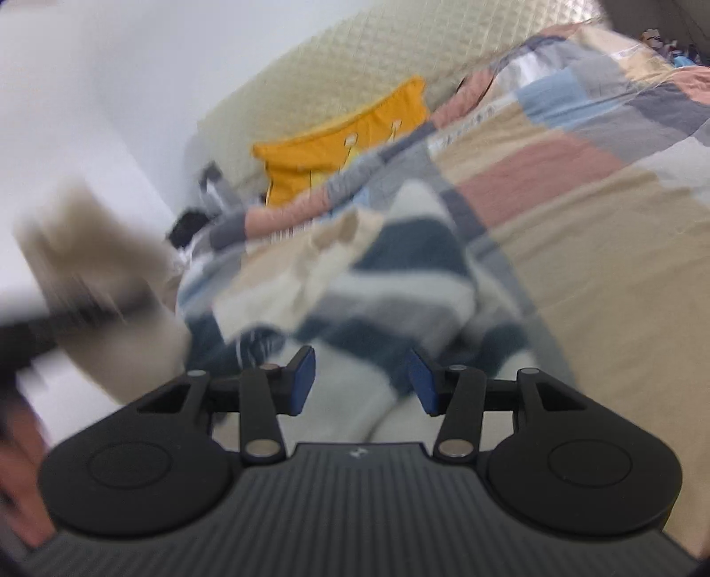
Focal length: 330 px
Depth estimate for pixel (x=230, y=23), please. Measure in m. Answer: ~1.050 m
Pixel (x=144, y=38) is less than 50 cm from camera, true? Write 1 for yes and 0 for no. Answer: 0
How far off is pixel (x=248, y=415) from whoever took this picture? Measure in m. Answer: ~0.068 m
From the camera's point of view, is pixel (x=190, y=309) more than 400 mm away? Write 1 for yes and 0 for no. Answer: 1
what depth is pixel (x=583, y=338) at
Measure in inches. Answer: ~8.1 in
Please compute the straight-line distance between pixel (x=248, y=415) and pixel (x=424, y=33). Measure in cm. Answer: ~129.3 cm
